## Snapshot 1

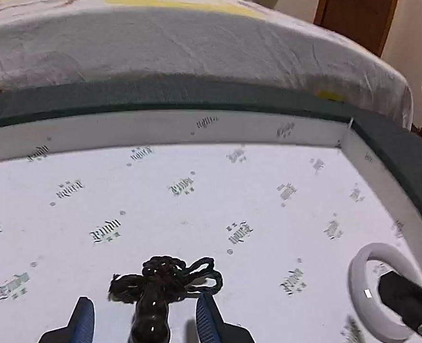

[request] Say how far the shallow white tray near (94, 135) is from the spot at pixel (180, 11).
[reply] I get 11 in.
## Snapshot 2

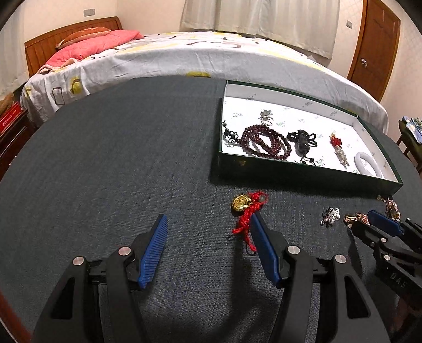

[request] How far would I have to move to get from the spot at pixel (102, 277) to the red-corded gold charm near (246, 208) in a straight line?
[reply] That's roughly 5 in.
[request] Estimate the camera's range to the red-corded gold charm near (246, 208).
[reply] I'd estimate 6 in.
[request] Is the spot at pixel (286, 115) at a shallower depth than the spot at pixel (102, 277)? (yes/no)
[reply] no
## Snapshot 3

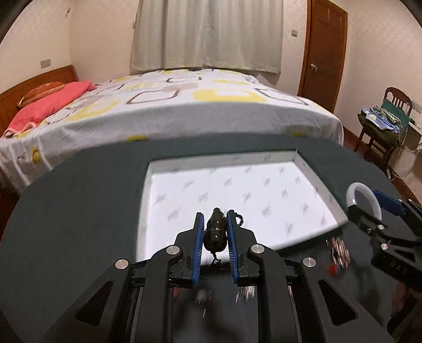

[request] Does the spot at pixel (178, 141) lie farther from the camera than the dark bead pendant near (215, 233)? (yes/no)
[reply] yes
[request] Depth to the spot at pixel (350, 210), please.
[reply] The spot at pixel (350, 210) sits about 5 in away.
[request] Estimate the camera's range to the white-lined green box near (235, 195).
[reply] Roughly 11 in.
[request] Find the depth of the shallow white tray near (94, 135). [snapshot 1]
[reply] The shallow white tray near (94, 135) sits about 8 in away.
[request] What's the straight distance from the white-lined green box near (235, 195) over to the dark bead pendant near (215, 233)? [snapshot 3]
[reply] I get 7 in.
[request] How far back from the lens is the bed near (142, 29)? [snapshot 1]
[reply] It's roughly 14 in from the lens.
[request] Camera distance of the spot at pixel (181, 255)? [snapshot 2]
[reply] Somewhere near 5 in.
